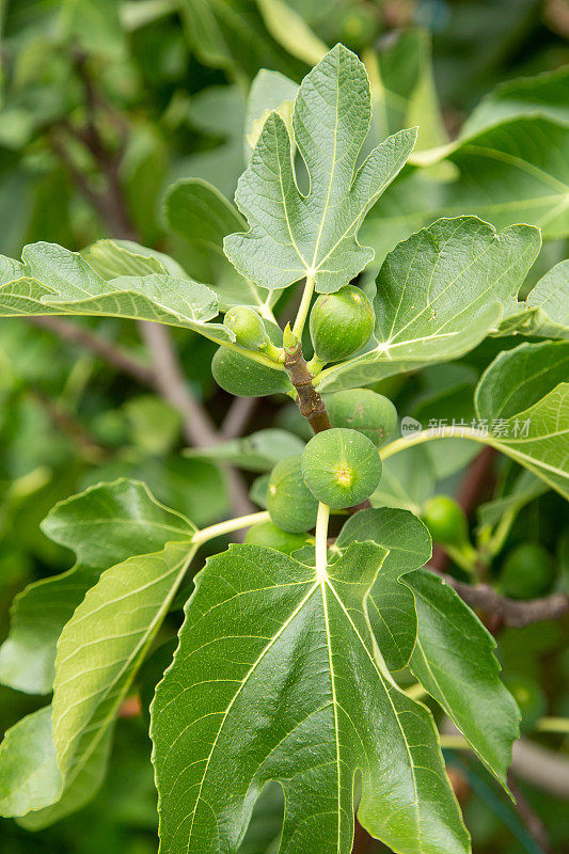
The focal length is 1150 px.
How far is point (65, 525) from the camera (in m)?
0.526
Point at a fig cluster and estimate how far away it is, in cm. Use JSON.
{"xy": [330, 465], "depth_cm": 45.3}
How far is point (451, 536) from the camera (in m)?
0.623
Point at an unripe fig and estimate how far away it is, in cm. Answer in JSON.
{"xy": [341, 467], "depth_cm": 45.3}
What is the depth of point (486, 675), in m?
0.491
